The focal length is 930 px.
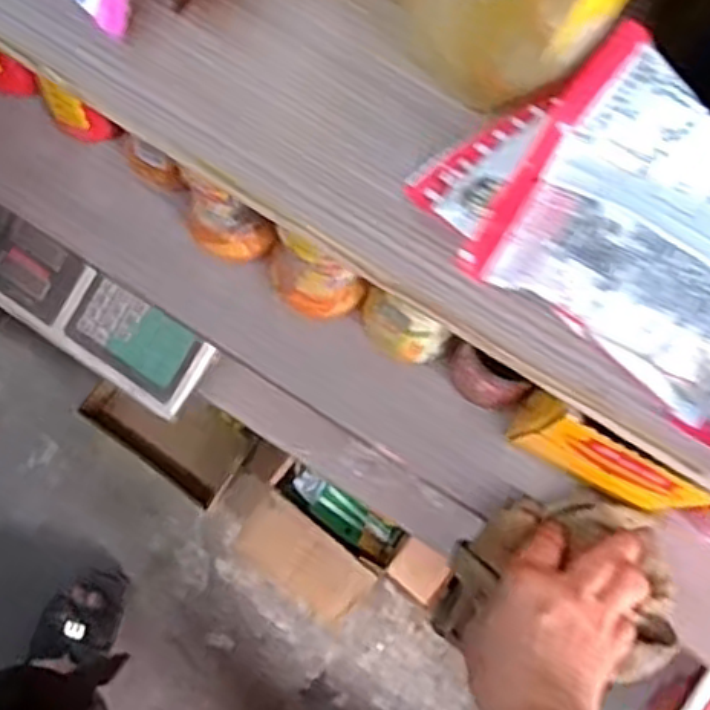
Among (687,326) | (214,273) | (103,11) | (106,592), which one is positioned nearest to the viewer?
(687,326)

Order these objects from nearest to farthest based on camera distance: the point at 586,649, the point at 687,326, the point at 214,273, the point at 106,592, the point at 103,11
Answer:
the point at 687,326
the point at 103,11
the point at 586,649
the point at 214,273
the point at 106,592

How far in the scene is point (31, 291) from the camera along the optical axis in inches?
34.29

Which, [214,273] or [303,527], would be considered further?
[303,527]

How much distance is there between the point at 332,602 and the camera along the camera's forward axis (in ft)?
3.781

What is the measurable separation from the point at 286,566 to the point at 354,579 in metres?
0.082

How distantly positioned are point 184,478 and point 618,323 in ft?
2.991

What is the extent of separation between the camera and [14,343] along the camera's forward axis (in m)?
1.267

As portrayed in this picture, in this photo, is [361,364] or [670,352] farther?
[361,364]

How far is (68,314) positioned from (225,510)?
17.92 inches

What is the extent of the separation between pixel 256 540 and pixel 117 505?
241mm

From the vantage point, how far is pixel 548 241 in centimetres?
28.0

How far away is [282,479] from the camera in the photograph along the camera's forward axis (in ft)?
3.811

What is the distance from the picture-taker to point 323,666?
4.134 feet

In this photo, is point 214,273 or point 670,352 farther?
point 214,273

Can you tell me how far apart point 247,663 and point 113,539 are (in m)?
0.238

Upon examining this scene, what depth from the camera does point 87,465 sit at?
4.200 feet

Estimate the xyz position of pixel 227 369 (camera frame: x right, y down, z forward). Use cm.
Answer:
(-12.2, 1.3, 88.4)

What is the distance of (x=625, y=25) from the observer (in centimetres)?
28.1

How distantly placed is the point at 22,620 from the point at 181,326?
651 mm

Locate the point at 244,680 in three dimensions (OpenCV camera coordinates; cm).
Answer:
(-14.5, 41.1, 124.9)

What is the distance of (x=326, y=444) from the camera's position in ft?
2.899

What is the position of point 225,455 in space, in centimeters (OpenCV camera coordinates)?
(-15.6, 11.8, 113.1)
